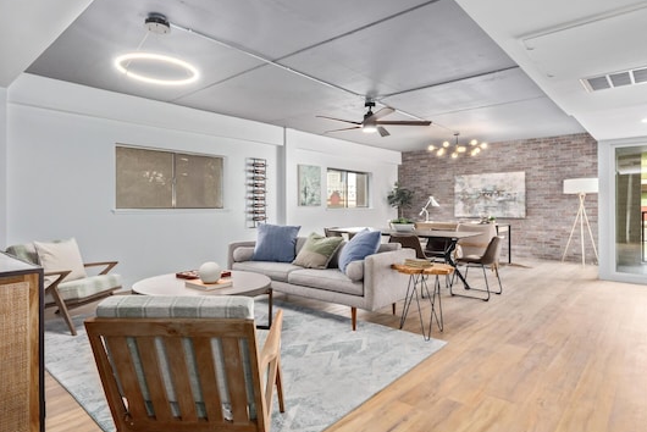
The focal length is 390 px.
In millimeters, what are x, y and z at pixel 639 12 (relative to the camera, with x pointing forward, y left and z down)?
(2225, -1756, -1137)

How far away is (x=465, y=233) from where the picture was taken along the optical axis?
5.04 meters

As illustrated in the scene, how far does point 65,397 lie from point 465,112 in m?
5.98

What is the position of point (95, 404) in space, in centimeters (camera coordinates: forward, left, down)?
(224, 134, 111)

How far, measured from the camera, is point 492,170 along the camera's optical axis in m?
9.09

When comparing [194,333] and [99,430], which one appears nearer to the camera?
[194,333]

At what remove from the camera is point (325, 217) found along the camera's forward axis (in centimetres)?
844

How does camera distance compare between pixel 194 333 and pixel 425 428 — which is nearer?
pixel 194 333

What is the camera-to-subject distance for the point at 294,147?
7431 mm

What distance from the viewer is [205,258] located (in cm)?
598

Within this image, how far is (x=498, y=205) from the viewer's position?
9026mm

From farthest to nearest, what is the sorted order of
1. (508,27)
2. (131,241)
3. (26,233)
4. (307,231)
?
1. (307,231)
2. (131,241)
3. (26,233)
4. (508,27)

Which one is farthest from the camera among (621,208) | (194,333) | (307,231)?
(307,231)

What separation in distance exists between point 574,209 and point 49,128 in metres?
9.23

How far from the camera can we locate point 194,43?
11.0 ft

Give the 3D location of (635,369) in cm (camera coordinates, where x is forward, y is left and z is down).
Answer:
(293, -221, 109)

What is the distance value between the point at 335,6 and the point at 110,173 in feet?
12.1

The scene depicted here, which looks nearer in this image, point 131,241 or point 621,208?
point 131,241

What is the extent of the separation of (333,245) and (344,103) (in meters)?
2.26

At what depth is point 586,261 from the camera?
26.5 feet

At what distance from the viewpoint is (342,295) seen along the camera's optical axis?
3.68 m

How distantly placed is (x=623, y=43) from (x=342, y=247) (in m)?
2.86

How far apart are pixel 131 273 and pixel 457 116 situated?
5.44m
